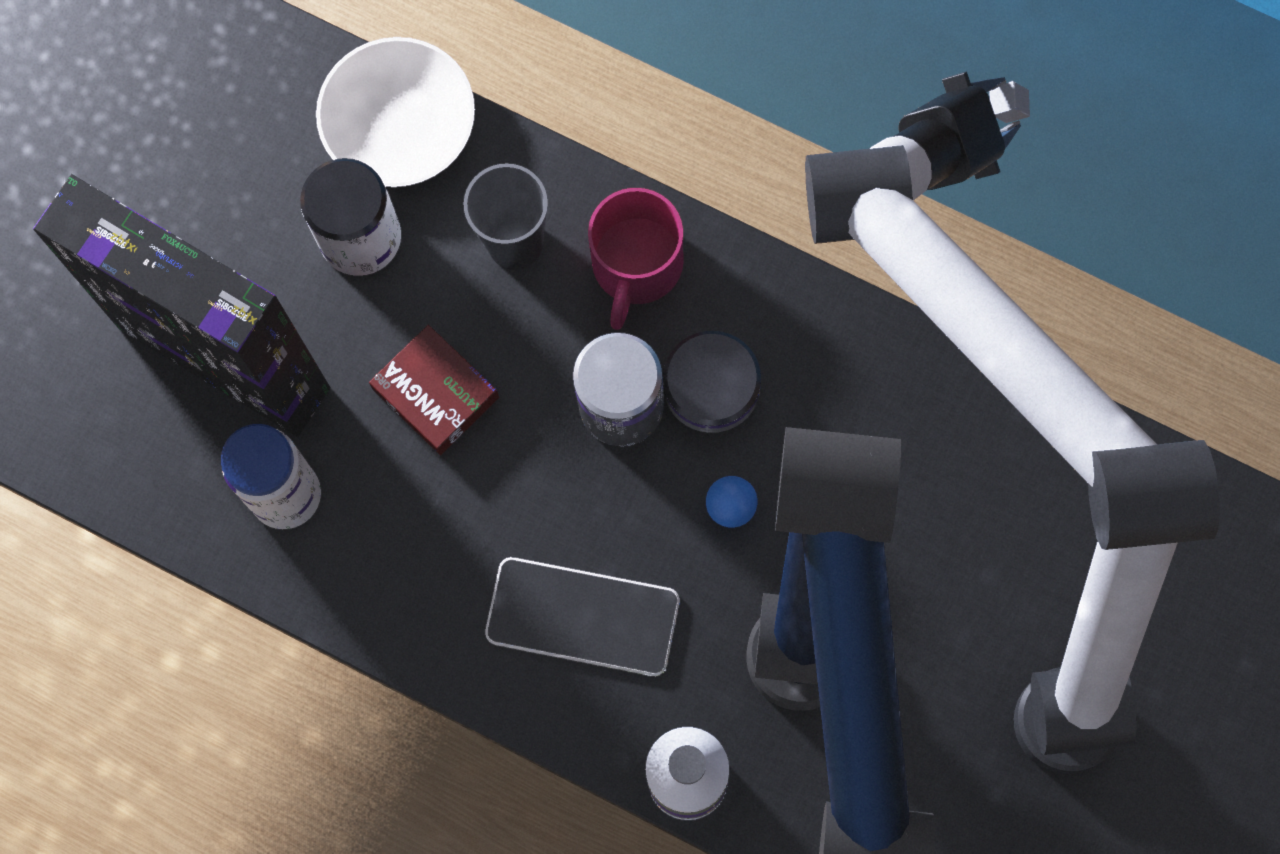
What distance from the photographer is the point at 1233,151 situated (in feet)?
7.493

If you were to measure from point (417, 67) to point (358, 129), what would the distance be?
0.078 meters

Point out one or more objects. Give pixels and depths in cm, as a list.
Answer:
- box (434, 389): 209.1 cm

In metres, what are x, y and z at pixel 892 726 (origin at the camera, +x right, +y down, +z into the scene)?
(0.170, 0.202, 1.625)

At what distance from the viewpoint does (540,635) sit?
2.059 meters

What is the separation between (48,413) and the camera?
2.124 meters

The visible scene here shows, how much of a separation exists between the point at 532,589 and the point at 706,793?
25.5cm

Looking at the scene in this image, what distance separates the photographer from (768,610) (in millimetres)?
1933

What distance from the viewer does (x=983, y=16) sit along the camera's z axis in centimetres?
227.9

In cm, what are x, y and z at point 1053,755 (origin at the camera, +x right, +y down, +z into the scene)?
(34.3, 27.3, 199.9)

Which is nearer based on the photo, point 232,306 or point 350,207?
point 232,306

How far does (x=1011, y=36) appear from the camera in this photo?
228.9 cm

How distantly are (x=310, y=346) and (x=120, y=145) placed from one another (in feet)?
0.855

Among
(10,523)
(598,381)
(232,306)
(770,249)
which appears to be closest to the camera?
(232,306)

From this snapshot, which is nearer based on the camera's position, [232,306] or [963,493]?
[232,306]

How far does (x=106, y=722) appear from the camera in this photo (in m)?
2.675

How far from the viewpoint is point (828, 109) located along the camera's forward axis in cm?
269.3

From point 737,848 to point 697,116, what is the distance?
42.44 inches
